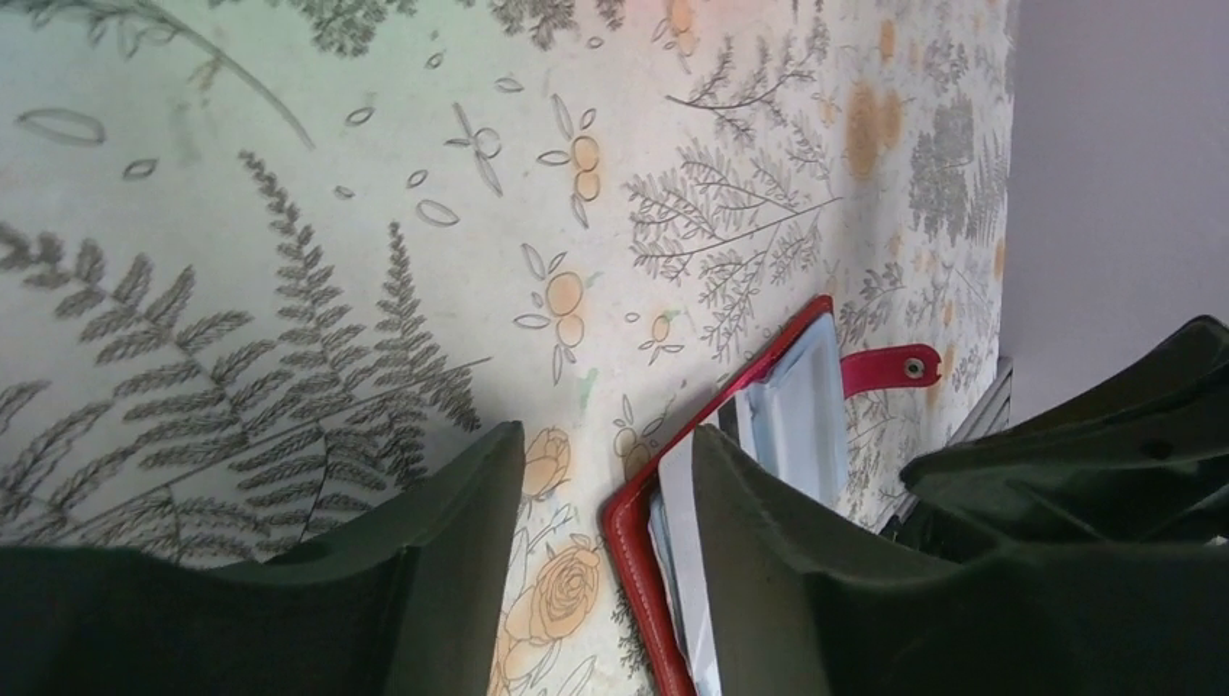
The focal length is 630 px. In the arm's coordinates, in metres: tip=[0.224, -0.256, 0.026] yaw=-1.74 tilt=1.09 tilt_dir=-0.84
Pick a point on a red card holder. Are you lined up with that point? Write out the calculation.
Red card holder: pixel (902, 366)
Spot straight below the gripper: (551, 421)
Offset right in the picture ≈ 0.196 m
Offset up in the picture ≈ -0.001 m
Picture right, in the arm's axes = (cos(yaw), sin(yaw)) = (cos(-1.74), sin(-1.74)) = (-0.168, -0.986)
Picture up, in the arm's axes = (-sin(yaw), cos(yaw)) = (0.986, -0.168)
Move = offset right × picture right + offset up × picture up = 0.196 × (-0.168, -0.986) + (-0.001) × (0.986, -0.168) = (-0.034, -0.193) m
Goal = tip + move = (0.224, -0.256) + (-0.034, -0.193) = (0.190, -0.449) m
Length of the move = √((-0.034)² + (-0.193)²) = 0.196 m
Lined up (within 0.02 m)? 0.196 ≥ 0.02, so no
